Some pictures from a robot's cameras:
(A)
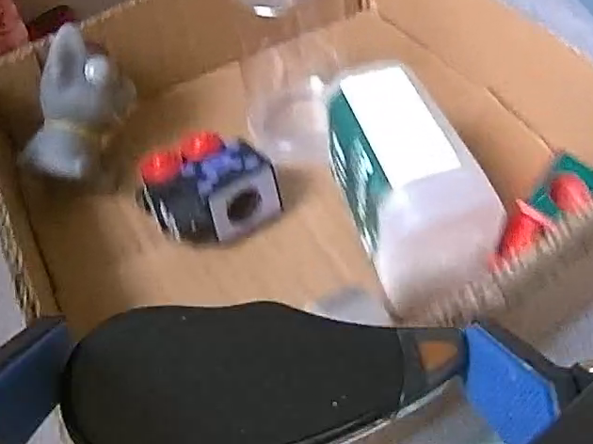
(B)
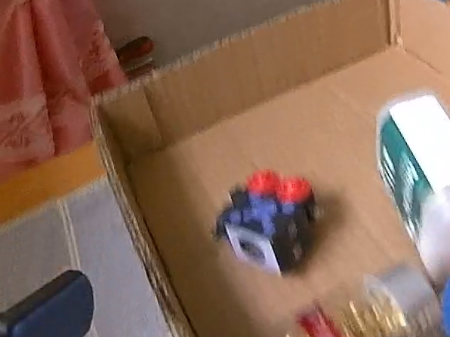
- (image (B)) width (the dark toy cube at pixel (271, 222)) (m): 0.050
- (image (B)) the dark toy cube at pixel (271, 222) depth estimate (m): 0.294
